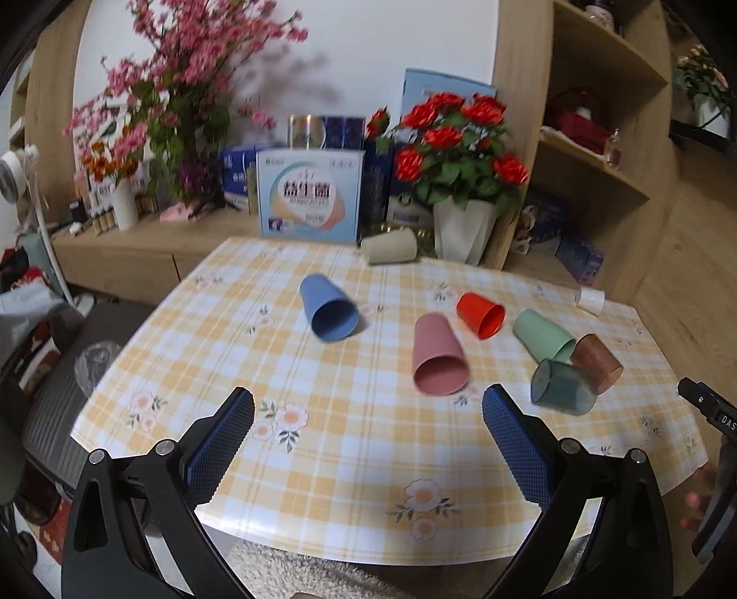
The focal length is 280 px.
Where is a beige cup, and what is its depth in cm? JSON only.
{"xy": [397, 246], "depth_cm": 57.3}
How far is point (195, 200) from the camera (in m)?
0.839
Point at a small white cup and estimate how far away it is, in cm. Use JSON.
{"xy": [589, 300], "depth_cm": 52.3}
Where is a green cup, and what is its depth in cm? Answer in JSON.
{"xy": [546, 340], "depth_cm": 37.0}
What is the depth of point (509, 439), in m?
0.085
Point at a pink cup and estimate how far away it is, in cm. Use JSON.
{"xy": [436, 346], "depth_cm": 32.4}
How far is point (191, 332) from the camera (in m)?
0.383
